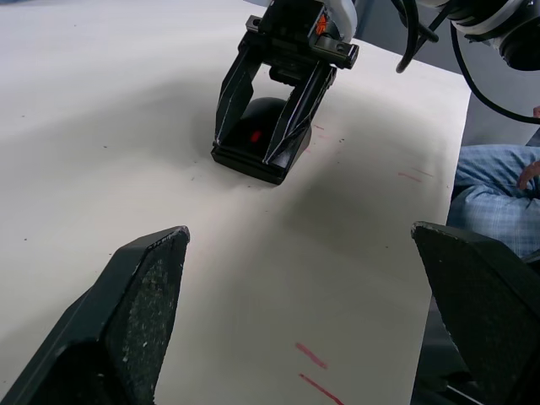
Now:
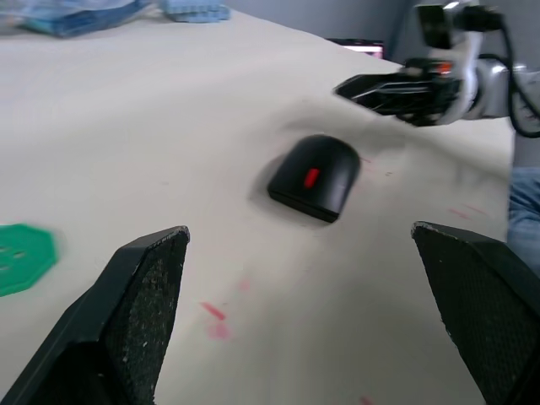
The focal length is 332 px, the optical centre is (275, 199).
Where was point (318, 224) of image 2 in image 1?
[265, 186]
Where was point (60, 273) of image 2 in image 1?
out of view
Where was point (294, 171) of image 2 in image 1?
[239, 133]
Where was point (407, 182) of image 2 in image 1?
[358, 148]
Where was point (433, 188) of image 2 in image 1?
[384, 153]
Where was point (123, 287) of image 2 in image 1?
on the gripper
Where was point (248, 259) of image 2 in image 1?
[187, 219]
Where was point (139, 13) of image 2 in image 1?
out of view
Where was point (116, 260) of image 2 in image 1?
on the gripper
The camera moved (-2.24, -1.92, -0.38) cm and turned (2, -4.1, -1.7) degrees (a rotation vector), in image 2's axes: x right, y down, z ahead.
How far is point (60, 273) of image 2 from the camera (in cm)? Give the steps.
Match in image 1: out of view, so can't triangulate
Depth: about 17.3 cm
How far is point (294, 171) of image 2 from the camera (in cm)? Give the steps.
Match in image 1: (239, 133)
Lens distortion: small
Without the rotation = (239, 133) rotated by (-2, 4.1, 1.7) degrees = (265, 145)
Disparity in x = 265 - 294 = -29 px
Pixels from centre = 265 - 275 = -10 px
Depth = (focal length * move right - pixels from centre * move ahead) / disparity = (332 * (-2.24) - (-10) * (-0.38)) / (-29) = (-743.68 - 3.8) / (-29) = -747.48 / (-29) = 25.8 cm
